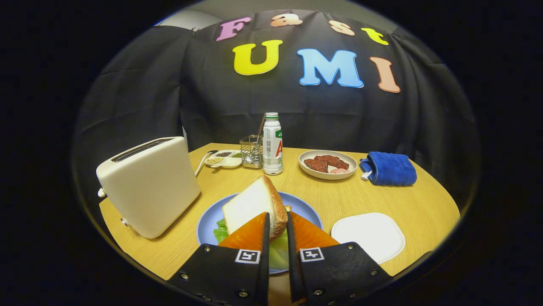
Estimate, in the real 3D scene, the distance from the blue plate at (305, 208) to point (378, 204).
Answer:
0.198m
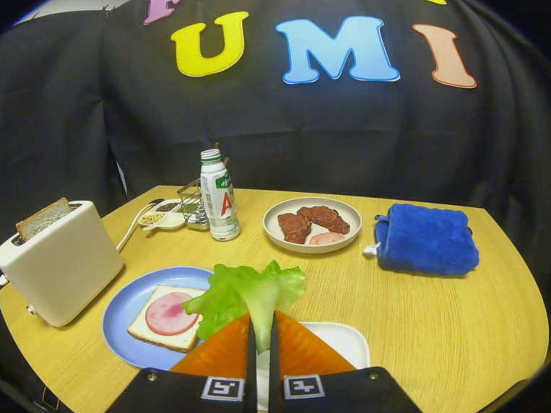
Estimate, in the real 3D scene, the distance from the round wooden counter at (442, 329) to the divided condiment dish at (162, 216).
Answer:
0.680m
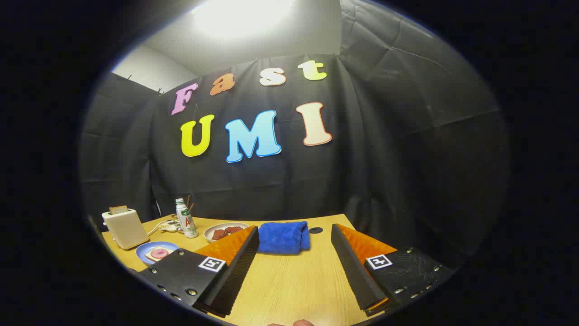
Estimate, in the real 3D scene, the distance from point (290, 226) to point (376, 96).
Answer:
0.851m
